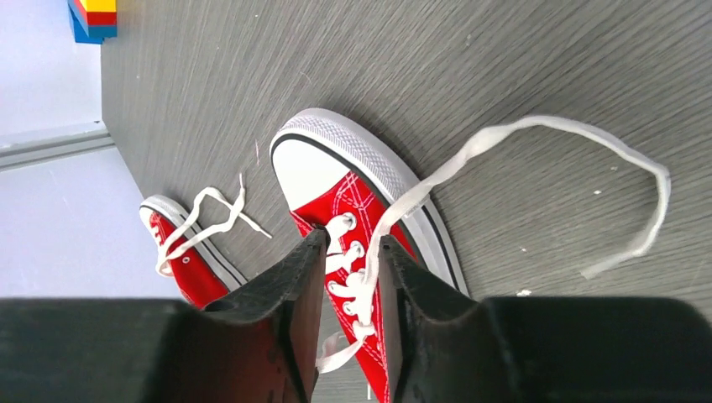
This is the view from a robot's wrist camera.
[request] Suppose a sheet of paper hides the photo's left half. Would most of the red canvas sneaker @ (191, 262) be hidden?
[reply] Yes
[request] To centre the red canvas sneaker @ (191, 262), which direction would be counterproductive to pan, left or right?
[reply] Right
